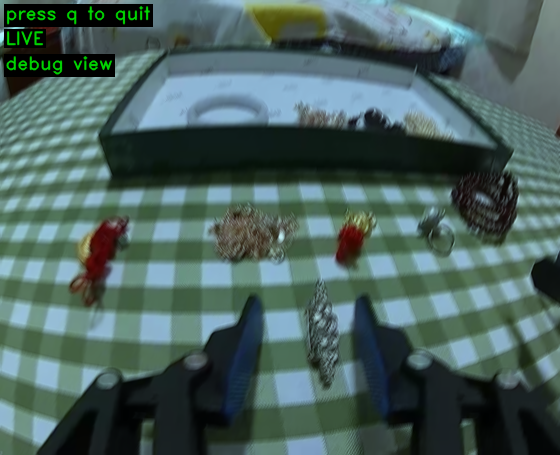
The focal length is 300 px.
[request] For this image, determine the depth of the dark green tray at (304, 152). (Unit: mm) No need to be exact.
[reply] 188
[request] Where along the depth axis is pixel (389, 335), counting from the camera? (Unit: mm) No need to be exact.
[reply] 87
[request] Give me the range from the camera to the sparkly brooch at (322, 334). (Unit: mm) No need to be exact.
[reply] 118
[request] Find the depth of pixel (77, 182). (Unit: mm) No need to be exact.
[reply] 179
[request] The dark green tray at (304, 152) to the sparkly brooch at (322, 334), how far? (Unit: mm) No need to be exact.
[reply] 117
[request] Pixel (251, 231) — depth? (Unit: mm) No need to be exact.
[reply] 156
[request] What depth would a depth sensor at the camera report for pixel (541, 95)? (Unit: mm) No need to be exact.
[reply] 1009
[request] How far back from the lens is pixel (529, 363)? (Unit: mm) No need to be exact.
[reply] 108
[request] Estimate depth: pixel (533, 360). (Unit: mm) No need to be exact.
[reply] 109
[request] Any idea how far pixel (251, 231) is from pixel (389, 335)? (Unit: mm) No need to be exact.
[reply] 91
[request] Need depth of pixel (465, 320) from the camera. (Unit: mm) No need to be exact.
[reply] 129
